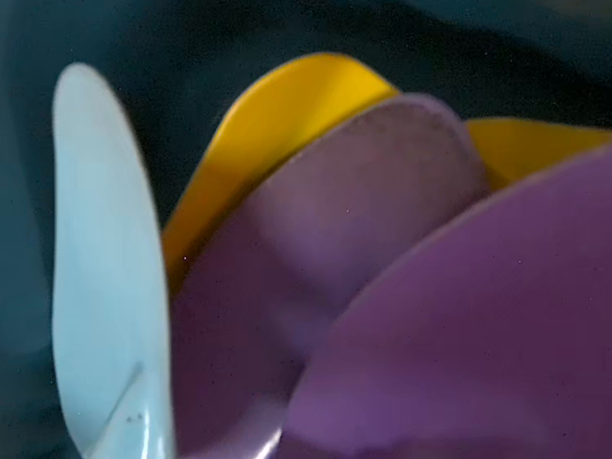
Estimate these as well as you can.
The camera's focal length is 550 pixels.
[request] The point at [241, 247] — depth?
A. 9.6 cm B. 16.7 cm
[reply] A.
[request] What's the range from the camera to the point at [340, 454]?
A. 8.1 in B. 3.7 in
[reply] B.
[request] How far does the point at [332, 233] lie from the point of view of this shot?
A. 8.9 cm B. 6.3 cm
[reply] A.
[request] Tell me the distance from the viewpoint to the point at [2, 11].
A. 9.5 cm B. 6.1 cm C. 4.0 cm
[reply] A.
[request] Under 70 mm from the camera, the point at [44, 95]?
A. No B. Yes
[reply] A.
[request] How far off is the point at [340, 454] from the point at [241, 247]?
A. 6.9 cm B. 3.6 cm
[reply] B.
